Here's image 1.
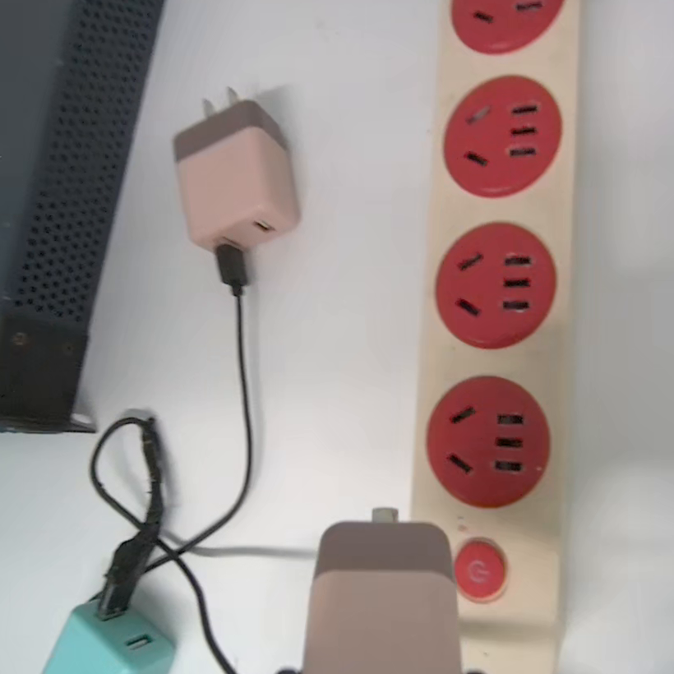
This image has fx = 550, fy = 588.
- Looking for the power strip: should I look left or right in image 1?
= right
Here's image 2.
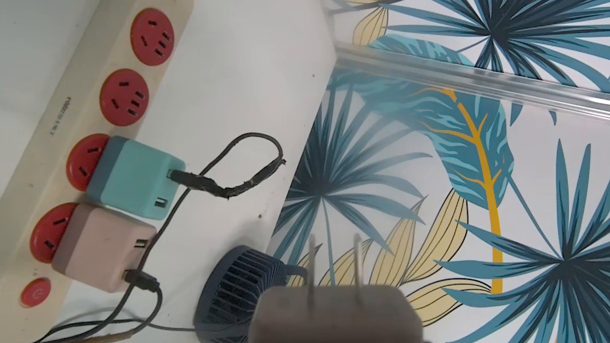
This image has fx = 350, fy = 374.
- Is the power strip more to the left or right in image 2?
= left
